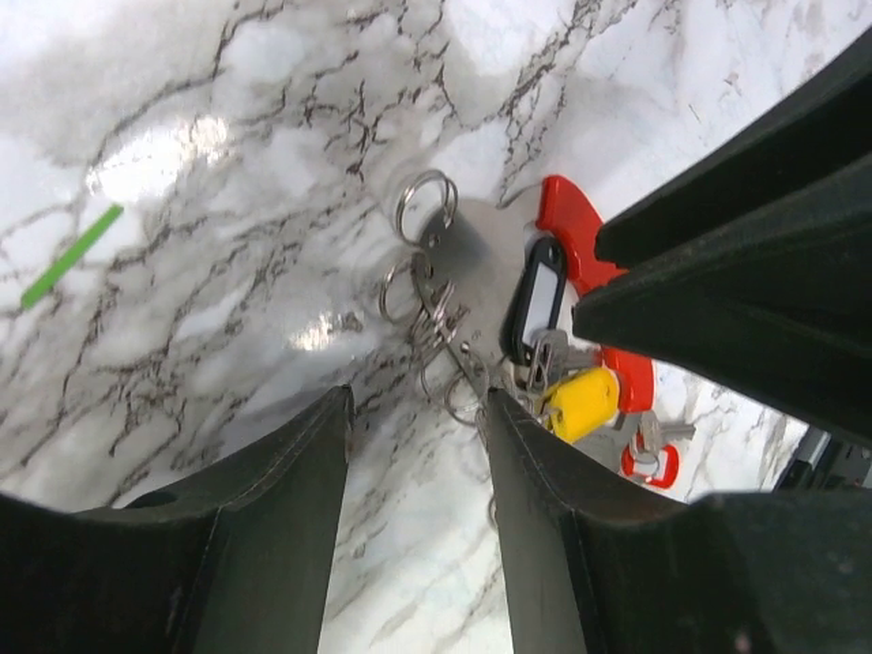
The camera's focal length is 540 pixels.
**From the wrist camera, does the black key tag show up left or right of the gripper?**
right

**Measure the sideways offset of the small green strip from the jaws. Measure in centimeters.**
left by 7.4

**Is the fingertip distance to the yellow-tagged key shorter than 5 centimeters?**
no

